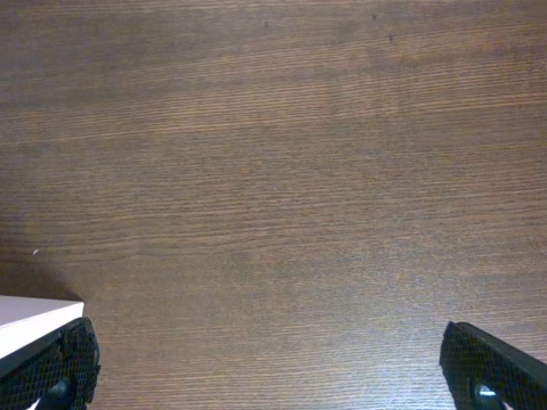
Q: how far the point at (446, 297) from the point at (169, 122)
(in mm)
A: 274 mm.
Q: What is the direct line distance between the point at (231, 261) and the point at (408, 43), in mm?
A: 245 mm.
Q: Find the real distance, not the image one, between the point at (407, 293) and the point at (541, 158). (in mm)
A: 163 mm.
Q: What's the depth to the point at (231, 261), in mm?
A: 305 mm.
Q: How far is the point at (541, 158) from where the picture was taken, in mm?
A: 311 mm.
